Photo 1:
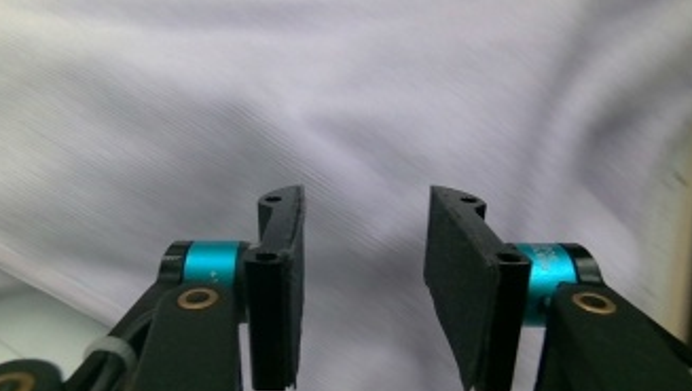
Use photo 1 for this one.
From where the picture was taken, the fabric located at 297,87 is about 0.179 m away.
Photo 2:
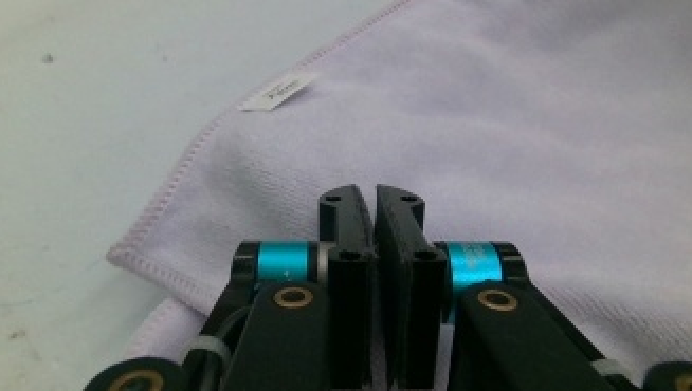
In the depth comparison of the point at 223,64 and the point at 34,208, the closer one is the point at 34,208.
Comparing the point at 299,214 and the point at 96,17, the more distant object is the point at 96,17.
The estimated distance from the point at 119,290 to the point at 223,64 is 0.124 m.
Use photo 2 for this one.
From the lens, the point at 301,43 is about 0.244 m away.
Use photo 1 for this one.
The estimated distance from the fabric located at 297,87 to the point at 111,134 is 0.070 m.
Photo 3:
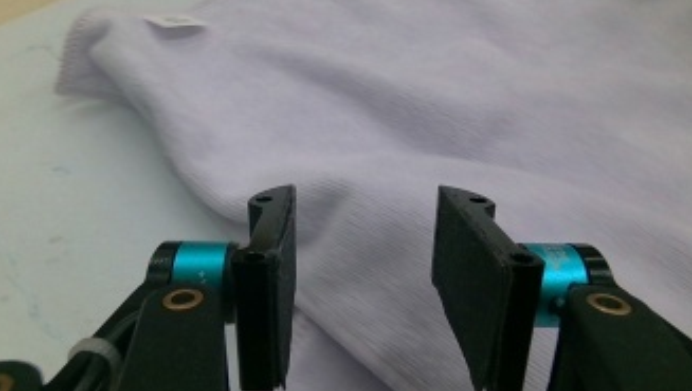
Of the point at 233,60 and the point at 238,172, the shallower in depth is the point at 238,172.
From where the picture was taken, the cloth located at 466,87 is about 0.231 m away.
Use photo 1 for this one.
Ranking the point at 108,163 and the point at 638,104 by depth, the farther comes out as the point at 638,104.
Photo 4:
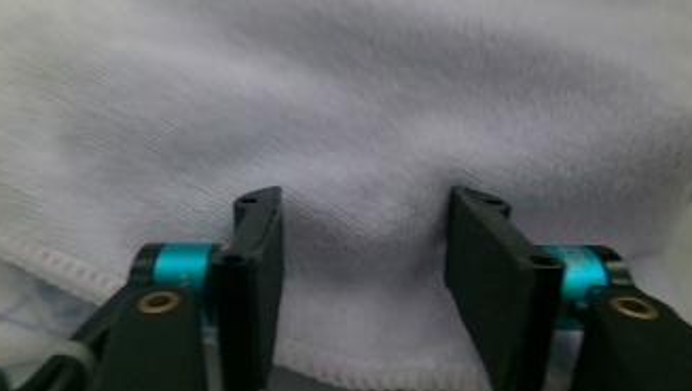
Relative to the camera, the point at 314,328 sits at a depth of 0.095 m.
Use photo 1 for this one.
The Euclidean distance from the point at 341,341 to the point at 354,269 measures 0.025 m.
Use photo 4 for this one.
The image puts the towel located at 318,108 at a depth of 0.117 m.
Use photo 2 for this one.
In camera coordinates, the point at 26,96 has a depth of 0.209 m.
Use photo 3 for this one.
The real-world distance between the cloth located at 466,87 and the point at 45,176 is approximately 0.197 m.
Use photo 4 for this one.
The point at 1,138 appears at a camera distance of 0.106 m.
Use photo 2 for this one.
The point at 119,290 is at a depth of 0.161 m.
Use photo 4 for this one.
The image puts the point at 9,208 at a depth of 0.098 m.
